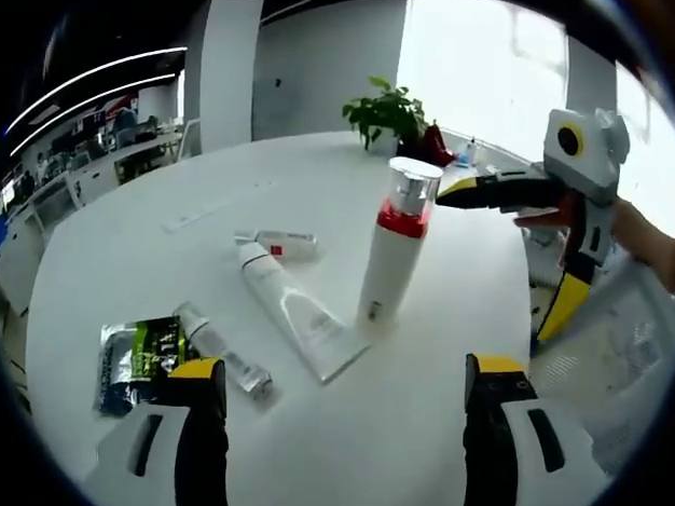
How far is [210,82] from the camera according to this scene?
171.2 centimetres

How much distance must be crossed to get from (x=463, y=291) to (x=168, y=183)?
794 millimetres

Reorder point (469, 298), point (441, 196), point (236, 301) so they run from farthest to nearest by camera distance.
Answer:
point (469, 298) → point (236, 301) → point (441, 196)

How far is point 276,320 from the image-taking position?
0.223 meters

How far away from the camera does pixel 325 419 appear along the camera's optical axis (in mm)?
151

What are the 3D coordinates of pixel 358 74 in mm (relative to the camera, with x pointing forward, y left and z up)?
(2034, -228, 2049)

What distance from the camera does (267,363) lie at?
0.188 m

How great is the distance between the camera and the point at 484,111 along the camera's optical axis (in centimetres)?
153.0

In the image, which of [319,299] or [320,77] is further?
[320,77]

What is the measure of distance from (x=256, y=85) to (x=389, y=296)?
394.8 centimetres

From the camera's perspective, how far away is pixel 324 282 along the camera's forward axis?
282mm

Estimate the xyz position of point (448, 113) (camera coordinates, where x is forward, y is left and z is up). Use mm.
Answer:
(1772, -1094, 1393)

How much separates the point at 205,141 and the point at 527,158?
3.438 m

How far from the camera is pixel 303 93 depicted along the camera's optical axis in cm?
248.5

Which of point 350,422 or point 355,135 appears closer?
point 350,422

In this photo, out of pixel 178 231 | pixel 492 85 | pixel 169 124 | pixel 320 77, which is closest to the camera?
pixel 178 231

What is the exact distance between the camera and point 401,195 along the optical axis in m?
0.151

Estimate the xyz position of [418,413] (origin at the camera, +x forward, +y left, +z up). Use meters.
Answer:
(0.155, -0.071, -0.142)

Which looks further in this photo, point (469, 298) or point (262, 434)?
point (469, 298)

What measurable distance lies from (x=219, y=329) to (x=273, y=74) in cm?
365.6

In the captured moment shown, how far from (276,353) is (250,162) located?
68.3 centimetres

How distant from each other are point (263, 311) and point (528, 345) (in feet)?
1.119

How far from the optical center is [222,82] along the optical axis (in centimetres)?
182.7
